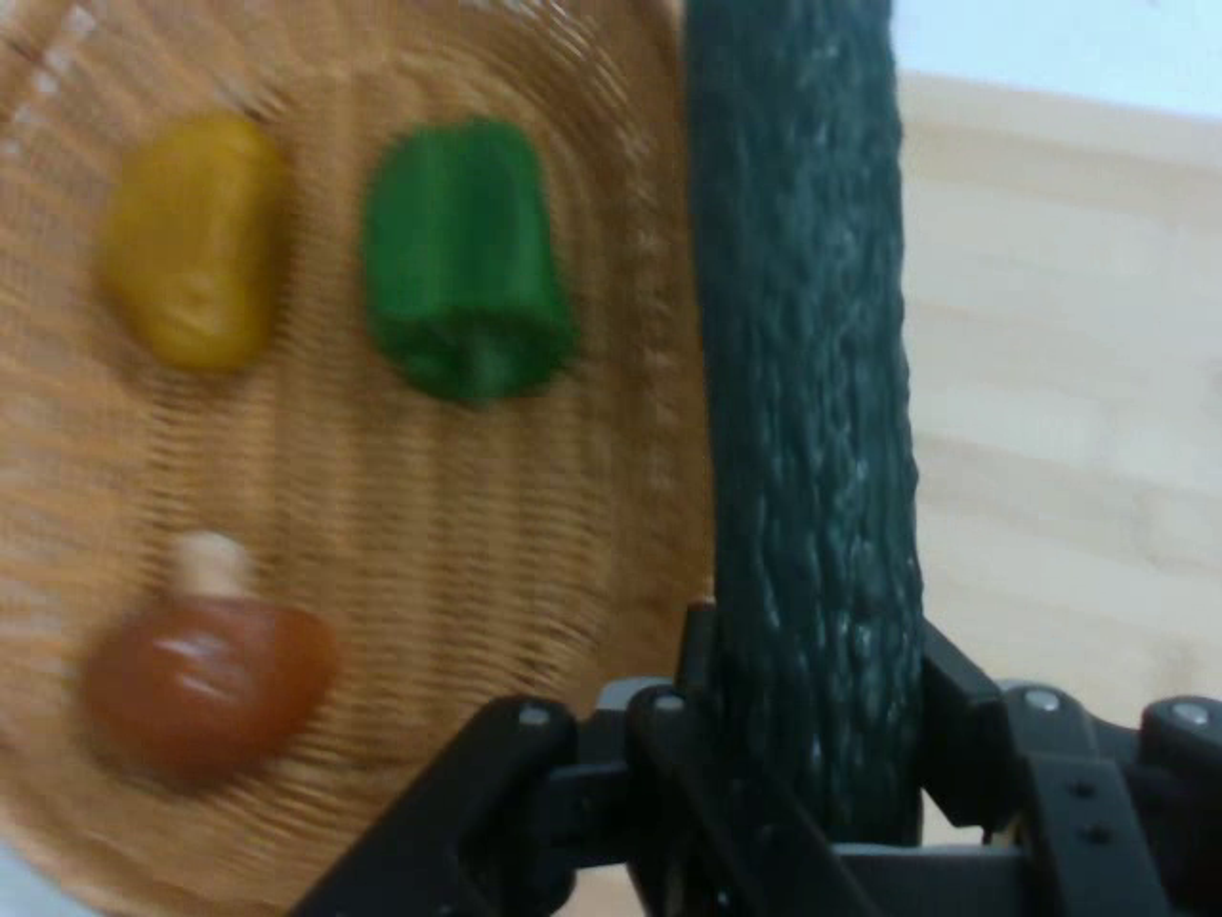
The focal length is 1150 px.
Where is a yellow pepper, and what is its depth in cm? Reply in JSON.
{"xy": [195, 235], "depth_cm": 37.7}
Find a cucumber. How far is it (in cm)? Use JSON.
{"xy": [808, 384], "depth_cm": 14.3}
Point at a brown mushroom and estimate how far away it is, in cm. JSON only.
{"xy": [199, 684], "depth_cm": 34.3}
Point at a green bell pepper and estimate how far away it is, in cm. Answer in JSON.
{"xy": [464, 258], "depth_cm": 35.2}
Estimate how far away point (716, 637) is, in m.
0.153
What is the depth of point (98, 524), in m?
0.399
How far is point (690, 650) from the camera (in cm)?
15.4
